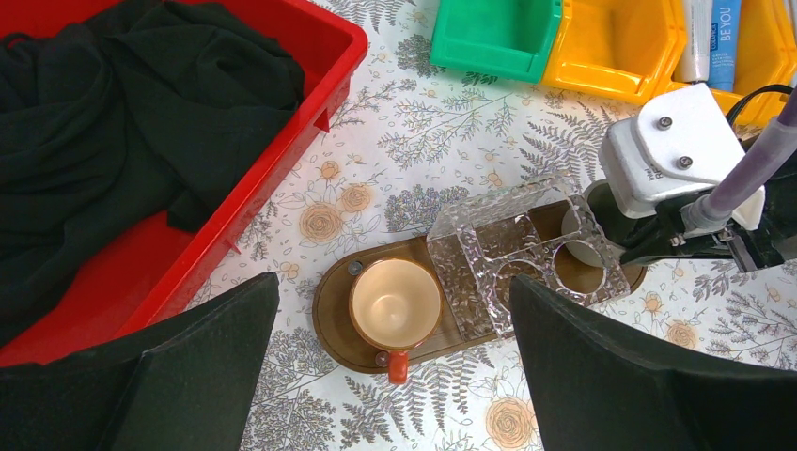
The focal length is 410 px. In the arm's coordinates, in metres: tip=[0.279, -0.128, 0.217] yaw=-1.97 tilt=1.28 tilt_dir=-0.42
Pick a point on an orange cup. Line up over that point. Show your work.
Orange cup: at (397, 291)
Spot straight below the gripper: (377, 333)
Offset right in the picture ~ 0.013 m
Offset up in the picture ~ 0.029 m
Picture right, in the arm's axes = (cos(yaw), sin(yaw)) = (cos(-1.97), sin(-1.97)) = (-0.389, -0.921)
Picture up, in the arm's axes = (-sin(yaw), cos(yaw)) = (0.921, -0.389)
Move = offset right * picture right + offset up * picture up = 0.013 * (-0.389, -0.921) + 0.029 * (0.921, -0.389) = (0.022, -0.023) m
Goal = tip + move = (0.279, -0.128) + (0.022, -0.023) = (0.301, -0.151) m
Distance to move = sqrt(0.022**2 + (-0.023)**2) = 0.032 m
Lined up before moving (within 0.02 m)? 0.032 >= 0.02, so no
